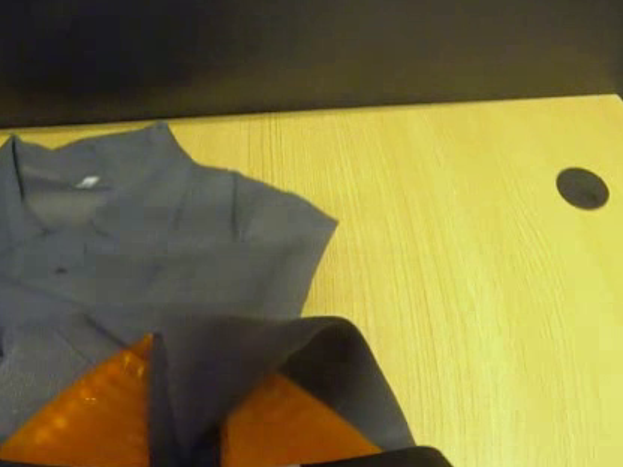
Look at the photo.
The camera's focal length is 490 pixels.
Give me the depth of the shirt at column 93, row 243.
About 36.0 centimetres

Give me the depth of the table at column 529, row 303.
About 34.0 centimetres

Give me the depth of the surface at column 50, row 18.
About 28.7 centimetres

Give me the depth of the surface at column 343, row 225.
About 39.3 centimetres

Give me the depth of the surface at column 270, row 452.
About 9.4 centimetres

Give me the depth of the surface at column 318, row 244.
About 35.2 centimetres

